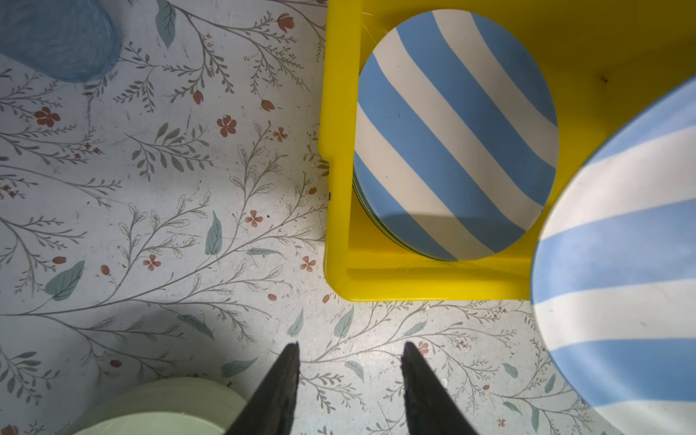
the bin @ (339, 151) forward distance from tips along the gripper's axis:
3.1 inches
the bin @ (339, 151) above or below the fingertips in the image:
above
